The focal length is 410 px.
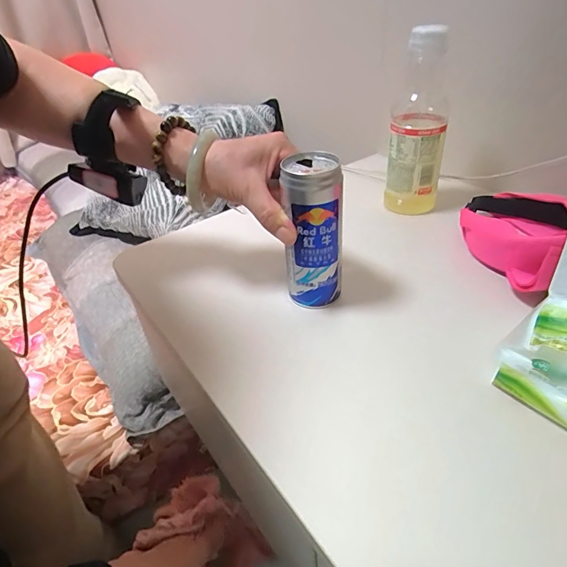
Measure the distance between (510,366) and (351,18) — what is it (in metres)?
0.680

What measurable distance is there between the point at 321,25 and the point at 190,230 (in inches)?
23.81

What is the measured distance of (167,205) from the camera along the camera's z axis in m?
0.805

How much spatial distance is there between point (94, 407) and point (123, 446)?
0.095m

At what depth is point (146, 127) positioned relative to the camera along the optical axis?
0.359 meters

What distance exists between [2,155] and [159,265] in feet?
4.563

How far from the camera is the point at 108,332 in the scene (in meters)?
0.692

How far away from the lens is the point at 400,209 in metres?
0.518

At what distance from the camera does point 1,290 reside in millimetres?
974

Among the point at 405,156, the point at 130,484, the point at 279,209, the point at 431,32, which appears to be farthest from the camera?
the point at 130,484

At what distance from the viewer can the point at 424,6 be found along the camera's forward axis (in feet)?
1.686

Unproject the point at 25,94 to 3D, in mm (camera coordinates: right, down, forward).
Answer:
(-222, -163, 356)

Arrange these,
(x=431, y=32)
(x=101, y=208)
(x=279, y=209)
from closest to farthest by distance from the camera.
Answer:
(x=279, y=209)
(x=431, y=32)
(x=101, y=208)

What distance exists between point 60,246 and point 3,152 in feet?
2.505

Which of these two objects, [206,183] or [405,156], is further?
[405,156]

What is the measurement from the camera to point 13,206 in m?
1.334

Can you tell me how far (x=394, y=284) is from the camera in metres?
0.406

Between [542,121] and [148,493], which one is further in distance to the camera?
[148,493]

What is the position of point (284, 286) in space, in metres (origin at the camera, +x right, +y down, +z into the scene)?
(0.001, 0.003, 0.415)

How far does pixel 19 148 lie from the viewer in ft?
4.796

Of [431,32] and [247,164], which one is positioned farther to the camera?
[431,32]

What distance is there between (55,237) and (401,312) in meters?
0.940

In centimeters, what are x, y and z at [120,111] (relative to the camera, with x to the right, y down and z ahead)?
(-14.0, -14.7, 35.3)
